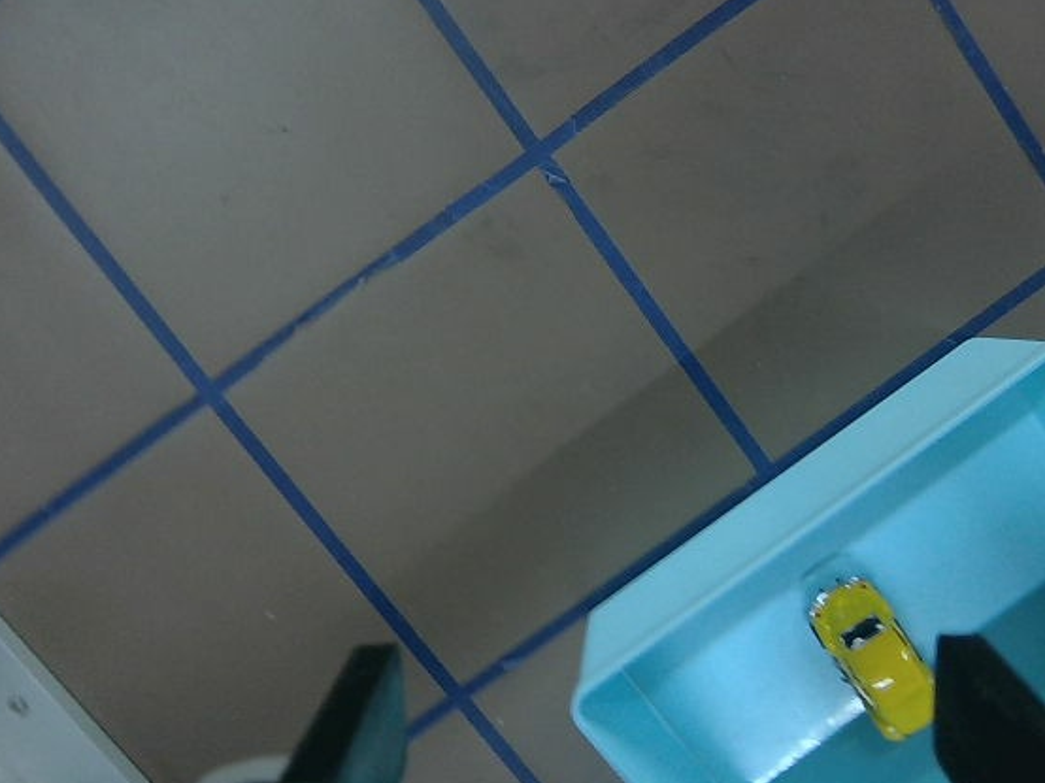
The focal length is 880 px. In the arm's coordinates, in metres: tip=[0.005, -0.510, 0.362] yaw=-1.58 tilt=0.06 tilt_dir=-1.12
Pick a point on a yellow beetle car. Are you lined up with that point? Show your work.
Yellow beetle car: pixel (851, 617)
Where the gripper would land: (587, 389)
Offset right in the picture ≈ 0.152 m
Offset up in the picture ≈ -0.138 m
Picture right, in the arm's axes = (cos(yaw), sin(yaw)) = (cos(-1.58), sin(-1.58)) = (-0.009, -1.000)
Picture up, in the arm's axes = (-sin(yaw), cos(yaw)) = (1.000, -0.009)
Move = offset right × picture right + offset up × picture up = 0.152 × (-0.009, -1.000) + (-0.138) × (1.000, -0.009) = (-0.139, -0.151) m
Target = tip + move = (0.005, -0.510) + (-0.139, -0.151) = (-0.134, -0.661) m
Distance to move = √((-0.139)² + (-0.151)²) = 0.205 m
Lined up (within 0.02 m)? 0.205 ≥ 0.02, so no
